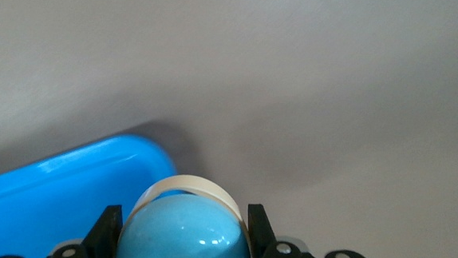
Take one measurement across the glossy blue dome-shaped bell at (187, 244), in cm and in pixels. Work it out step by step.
Actual size ≈ 5.3 cm
Opposite edges: (119, 244), (246, 244)
Size in the image = 246 − 119 = 127 px
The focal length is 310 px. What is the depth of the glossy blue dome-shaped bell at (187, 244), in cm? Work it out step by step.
Depth = focal length × actual size ÷ size in the image = 310 × 5.3 ÷ 127 = 12.9 cm
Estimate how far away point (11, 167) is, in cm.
27.0
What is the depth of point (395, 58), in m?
0.224
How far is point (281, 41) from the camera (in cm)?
23.0
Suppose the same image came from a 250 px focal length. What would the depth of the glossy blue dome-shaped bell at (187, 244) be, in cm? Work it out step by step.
Depth = focal length × actual size ÷ size in the image = 250 × 5.3 ÷ 127 = 10.4 cm
